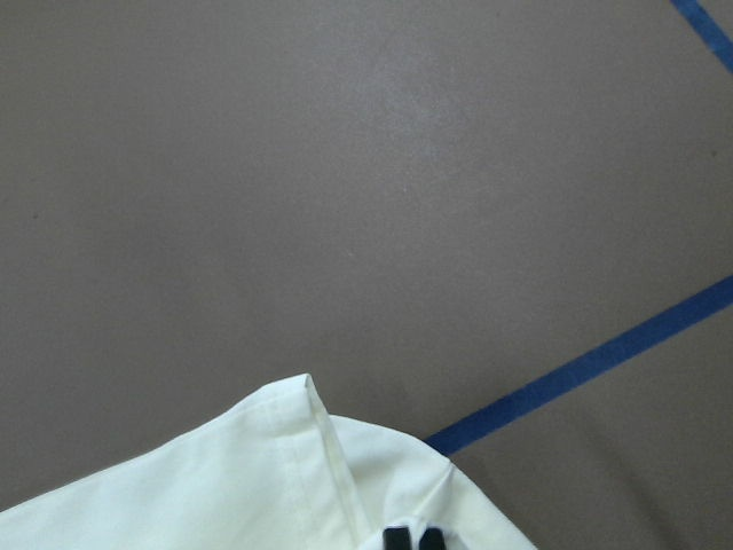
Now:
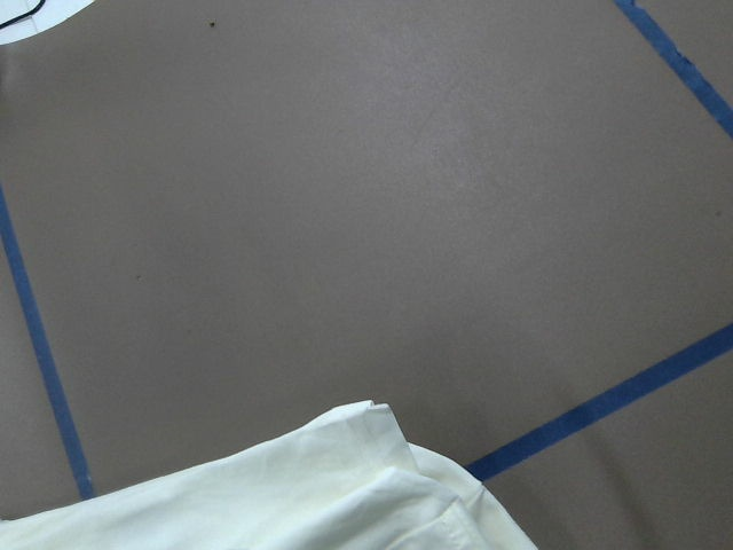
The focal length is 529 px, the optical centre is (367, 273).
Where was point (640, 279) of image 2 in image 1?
[627, 224]
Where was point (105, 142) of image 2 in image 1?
[4, 61]
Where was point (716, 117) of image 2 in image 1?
[712, 46]
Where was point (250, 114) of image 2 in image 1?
[179, 31]
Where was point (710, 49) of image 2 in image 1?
out of view
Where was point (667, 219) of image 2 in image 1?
[657, 157]
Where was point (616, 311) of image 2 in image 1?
[599, 260]
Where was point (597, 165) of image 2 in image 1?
[579, 96]
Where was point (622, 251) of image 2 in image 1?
[607, 193]
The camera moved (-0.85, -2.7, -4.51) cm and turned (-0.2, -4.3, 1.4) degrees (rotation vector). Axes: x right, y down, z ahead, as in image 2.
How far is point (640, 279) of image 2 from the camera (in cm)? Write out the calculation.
Match in image 1: (627, 224)
Lens distortion: small
Without the rotation = (627, 224) rotated by (0.2, 4.3, -1.4) degrees = (677, 213)
Shift in y = 213 - 279 = -66 px
Pixels from centre = 213 - 273 = -60 px
Depth = (focal length · move down - pixels from centre · move ahead) / shift = (529 · (-2.7) - (-60) · (-4.51)) / (-66) = (-1428.3 - 270.6) / (-66) = -1698.9 / (-66) = 25.7 cm
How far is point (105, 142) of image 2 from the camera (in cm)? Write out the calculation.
Match in image 1: (4, 61)
Lens distortion: small
Without the rotation = (4, 61) rotated by (0.2, 4.3, -1.4) degrees = (54, 77)
Shift in y = 77 - 142 = -65 px
Pixels from centre = 77 - 273 = -196 px
Depth = (focal length · move down - pixels from centre · move ahead) / shift = (529 · (-2.7) - (-196) · (-4.51)) / (-65) = (-1428.3 - 883.96) / (-65) = -2312.26 / (-65) = 35.6 cm
